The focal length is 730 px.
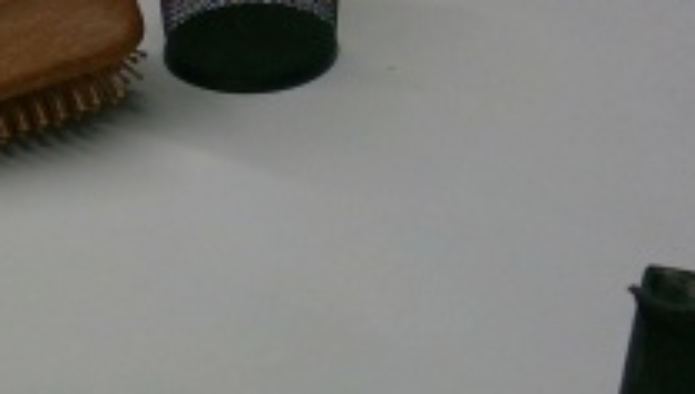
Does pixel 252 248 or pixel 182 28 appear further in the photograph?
pixel 182 28

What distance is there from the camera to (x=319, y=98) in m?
0.319

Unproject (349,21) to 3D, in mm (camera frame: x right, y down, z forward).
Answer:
(-1, -89, 381)

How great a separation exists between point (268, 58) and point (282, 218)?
0.090 meters

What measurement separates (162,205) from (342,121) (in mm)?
88

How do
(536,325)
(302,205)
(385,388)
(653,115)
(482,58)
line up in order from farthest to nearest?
1. (482,58)
2. (653,115)
3. (302,205)
4. (536,325)
5. (385,388)

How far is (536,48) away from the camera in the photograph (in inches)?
14.35

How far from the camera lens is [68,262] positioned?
0.227m

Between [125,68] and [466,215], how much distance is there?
0.460 ft

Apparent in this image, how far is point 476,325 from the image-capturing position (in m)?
0.220

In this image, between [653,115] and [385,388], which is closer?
[385,388]

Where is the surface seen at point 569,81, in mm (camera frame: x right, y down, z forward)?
(93, -49, 340)

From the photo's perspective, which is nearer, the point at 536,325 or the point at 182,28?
the point at 536,325

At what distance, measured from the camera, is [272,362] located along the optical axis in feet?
0.660

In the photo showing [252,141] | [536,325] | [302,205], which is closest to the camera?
[536,325]

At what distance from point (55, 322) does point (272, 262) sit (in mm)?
71

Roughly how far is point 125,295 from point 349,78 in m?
0.159

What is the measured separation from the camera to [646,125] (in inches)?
12.35

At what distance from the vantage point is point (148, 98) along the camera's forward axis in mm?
312

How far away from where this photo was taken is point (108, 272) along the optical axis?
22.5 cm

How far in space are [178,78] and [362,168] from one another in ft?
0.342

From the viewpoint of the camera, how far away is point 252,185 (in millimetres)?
267

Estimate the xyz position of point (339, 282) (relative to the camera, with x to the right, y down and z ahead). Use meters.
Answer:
(-0.003, 0.027, 0.229)
